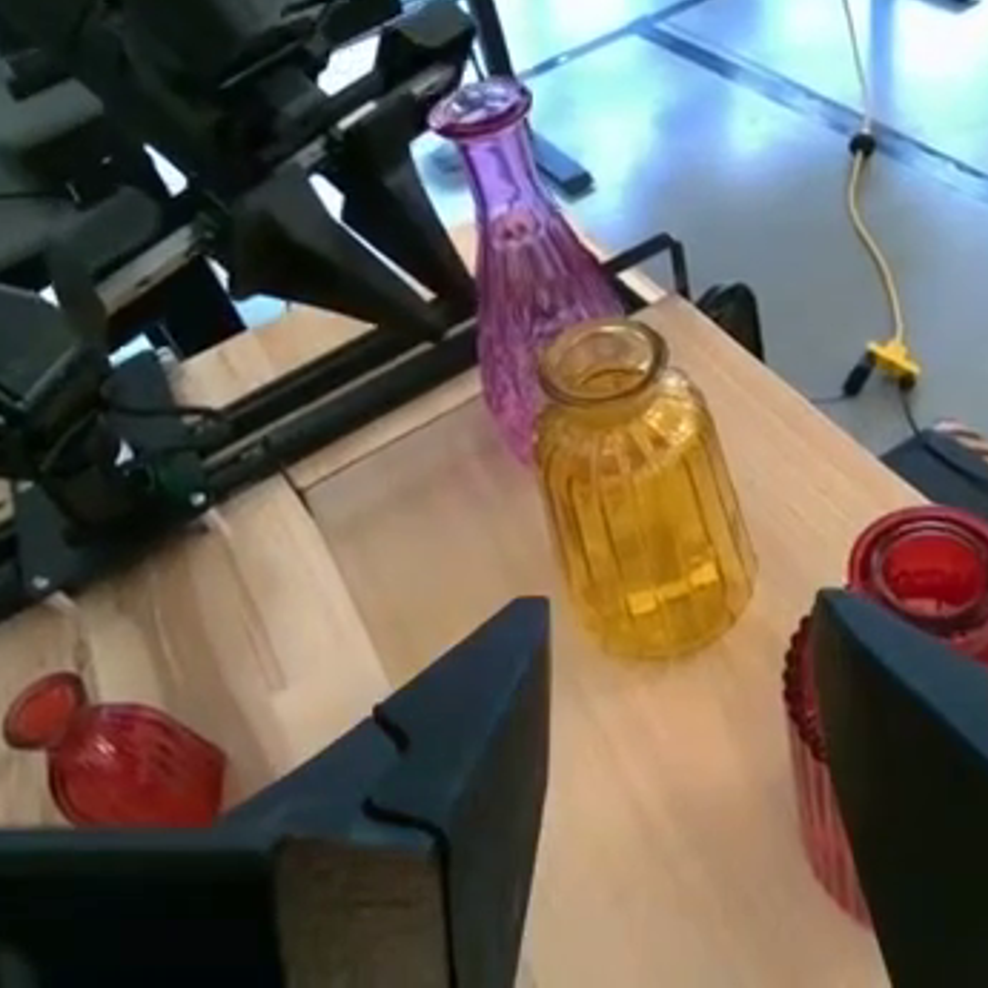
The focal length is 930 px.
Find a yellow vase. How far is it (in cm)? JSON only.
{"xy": [645, 516], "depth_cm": 27.1}
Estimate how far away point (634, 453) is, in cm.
26.1
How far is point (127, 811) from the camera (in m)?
0.433
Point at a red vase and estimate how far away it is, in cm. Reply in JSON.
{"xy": [136, 768], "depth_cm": 42.8}
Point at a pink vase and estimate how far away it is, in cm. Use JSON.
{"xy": [542, 284], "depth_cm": 34.8}
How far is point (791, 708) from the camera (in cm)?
21.9
